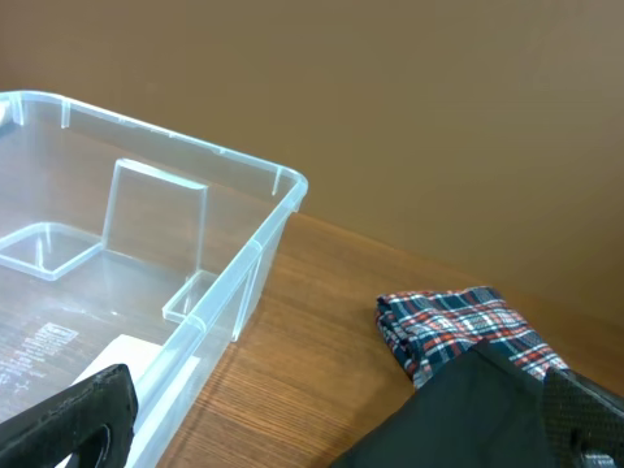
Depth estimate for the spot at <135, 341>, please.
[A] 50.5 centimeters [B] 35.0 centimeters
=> [B] 35.0 centimeters
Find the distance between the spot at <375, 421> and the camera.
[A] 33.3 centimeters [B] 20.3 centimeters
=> [A] 33.3 centimeters
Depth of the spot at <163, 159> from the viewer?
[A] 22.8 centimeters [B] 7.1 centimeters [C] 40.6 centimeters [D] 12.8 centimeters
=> [C] 40.6 centimeters
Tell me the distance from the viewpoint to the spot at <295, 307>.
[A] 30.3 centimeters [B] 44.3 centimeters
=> [B] 44.3 centimeters
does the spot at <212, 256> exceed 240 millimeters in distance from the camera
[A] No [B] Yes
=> [B] Yes
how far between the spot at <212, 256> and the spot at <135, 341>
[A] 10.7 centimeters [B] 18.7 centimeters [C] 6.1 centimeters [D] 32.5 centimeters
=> [A] 10.7 centimeters
